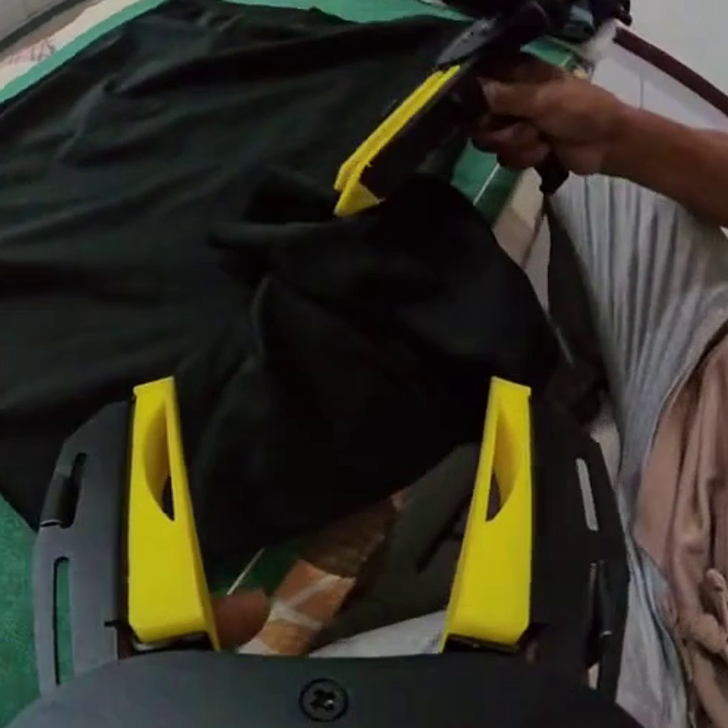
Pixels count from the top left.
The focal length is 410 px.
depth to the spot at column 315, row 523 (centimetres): 23
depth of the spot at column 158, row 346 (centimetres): 25
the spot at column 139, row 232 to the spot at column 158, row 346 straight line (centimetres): 10
